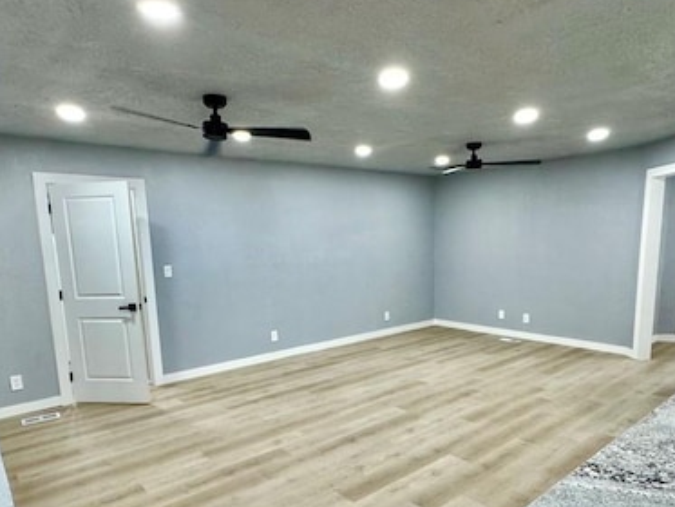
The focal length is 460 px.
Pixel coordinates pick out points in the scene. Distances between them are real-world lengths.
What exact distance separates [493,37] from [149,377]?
4.10m

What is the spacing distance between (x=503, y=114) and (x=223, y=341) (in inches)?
139

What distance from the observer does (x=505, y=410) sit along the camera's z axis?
3.67 m

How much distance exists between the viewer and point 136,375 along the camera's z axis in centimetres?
404

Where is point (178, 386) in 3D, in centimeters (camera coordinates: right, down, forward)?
(-164, 139, 453)

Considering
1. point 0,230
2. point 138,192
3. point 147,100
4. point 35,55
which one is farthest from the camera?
point 138,192

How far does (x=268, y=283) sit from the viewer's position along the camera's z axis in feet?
17.9

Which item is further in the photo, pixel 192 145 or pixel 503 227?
pixel 503 227

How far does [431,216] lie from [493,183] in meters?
1.09

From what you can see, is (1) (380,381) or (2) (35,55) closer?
(2) (35,55)

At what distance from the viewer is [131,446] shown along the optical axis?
314cm

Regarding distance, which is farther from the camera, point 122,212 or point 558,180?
point 558,180

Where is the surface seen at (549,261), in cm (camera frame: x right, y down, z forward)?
(272, 16, 601)

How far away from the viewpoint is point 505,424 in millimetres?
3373

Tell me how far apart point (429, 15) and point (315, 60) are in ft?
2.24

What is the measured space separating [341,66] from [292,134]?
0.59 metres

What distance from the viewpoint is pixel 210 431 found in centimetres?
337

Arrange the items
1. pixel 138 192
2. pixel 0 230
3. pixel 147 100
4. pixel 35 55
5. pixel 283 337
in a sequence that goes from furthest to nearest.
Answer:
1. pixel 283 337
2. pixel 138 192
3. pixel 0 230
4. pixel 147 100
5. pixel 35 55

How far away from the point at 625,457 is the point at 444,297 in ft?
20.3

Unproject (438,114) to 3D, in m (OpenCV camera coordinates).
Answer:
(0.76, -1.01, 3.71)

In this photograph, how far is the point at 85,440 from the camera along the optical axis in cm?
325

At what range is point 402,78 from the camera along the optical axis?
114 inches

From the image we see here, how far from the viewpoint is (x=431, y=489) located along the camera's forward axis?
2483 mm
